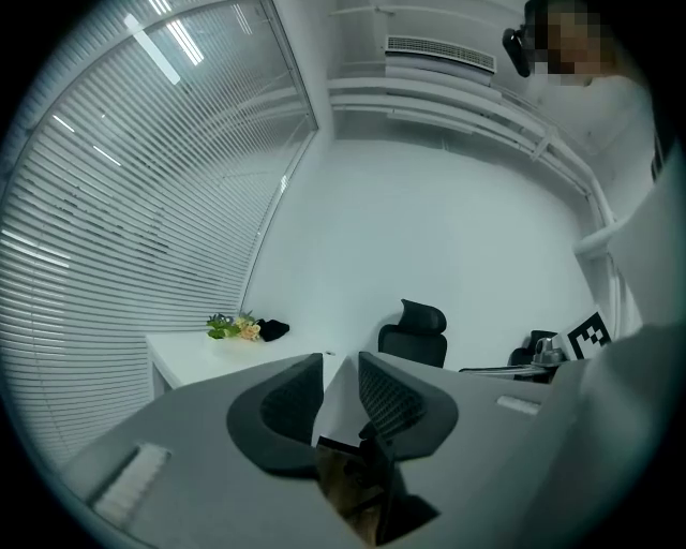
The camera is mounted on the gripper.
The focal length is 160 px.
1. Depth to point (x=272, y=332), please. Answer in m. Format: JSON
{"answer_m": 0.881}
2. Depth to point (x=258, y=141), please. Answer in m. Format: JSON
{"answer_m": 0.670}
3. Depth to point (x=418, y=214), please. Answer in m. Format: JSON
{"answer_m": 1.092}
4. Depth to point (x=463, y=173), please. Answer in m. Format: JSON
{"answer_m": 1.120}
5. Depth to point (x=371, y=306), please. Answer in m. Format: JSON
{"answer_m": 1.008}
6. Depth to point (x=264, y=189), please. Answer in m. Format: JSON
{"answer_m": 0.848}
